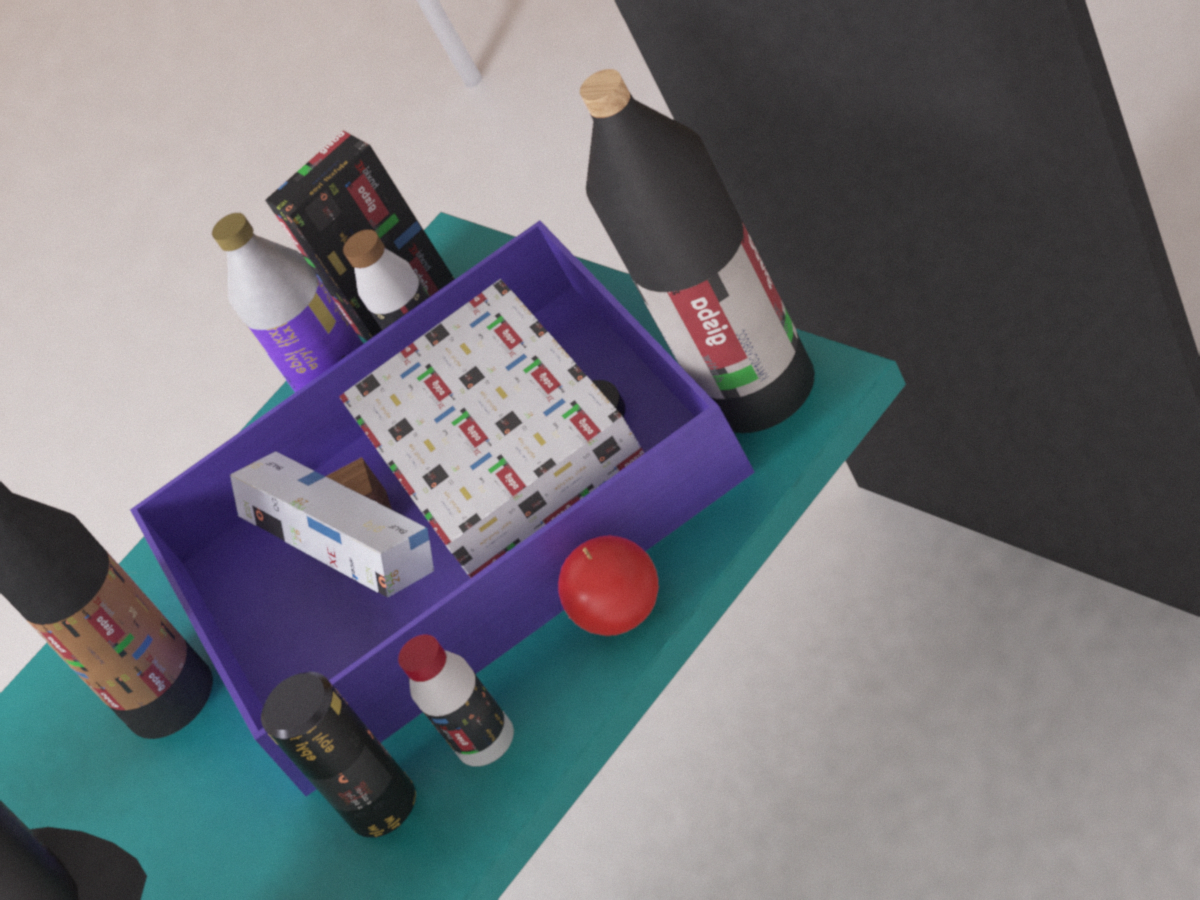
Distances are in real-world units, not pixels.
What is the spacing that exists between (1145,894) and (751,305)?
0.836 m

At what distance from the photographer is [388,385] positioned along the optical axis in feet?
5.769

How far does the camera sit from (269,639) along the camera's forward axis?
1768 mm

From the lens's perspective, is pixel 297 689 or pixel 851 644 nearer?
pixel 297 689

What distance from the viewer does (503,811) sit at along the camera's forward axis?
1570 mm

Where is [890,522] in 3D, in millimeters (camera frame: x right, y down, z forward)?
(324, 81, 2571)

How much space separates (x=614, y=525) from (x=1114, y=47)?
1.550m

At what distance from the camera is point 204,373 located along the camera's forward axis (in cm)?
325.5

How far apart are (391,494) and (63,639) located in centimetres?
29.1

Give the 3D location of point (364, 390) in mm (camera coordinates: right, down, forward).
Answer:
(-181, -46, 1766)

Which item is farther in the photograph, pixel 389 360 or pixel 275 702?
pixel 389 360

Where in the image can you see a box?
(348, 208)

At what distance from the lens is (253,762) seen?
169.4cm

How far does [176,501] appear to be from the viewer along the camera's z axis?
1831mm

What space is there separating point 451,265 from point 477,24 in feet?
5.413

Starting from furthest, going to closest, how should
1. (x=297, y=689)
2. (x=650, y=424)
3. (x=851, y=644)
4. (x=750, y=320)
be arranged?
(x=851, y=644), (x=650, y=424), (x=750, y=320), (x=297, y=689)

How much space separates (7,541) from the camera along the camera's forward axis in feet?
5.276

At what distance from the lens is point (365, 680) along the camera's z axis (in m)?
1.618
